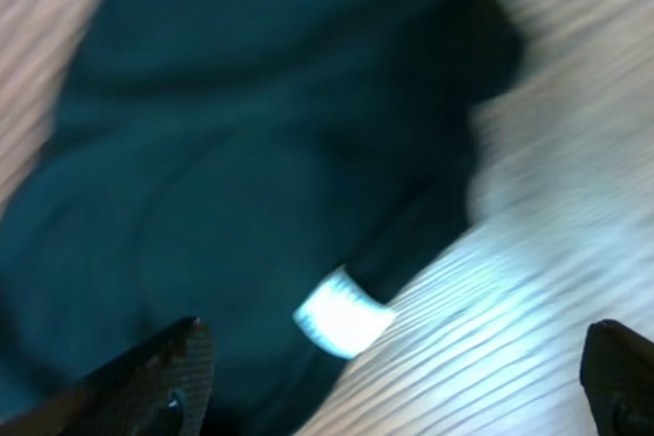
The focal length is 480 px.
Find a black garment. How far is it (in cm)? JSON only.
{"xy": [258, 157], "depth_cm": 23.1}
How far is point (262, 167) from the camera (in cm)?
23.3
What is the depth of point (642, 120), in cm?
21.3
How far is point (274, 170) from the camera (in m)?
0.233
